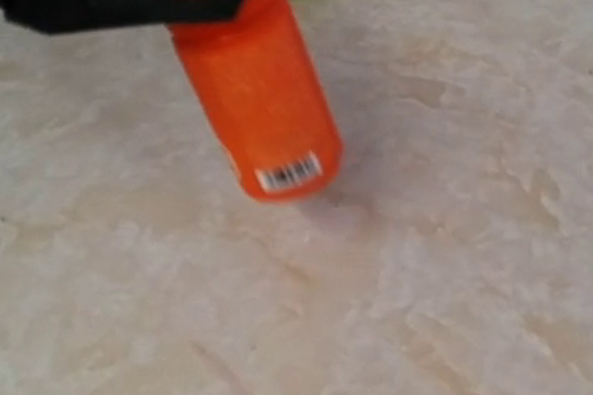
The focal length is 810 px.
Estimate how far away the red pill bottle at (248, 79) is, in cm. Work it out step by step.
Actual size ≈ 5.0 cm
Edge pixels: (201, 99), (308, 56)
Size in the image = √((308 − 201)² + (99 − 56)²) = 115 px
Distance = focal length × actual size ÷ size in the image = 810 × 5.0 ÷ 115 = 35.2 cm
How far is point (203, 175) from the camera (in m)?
0.457
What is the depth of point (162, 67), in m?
0.534
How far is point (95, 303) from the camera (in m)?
0.396
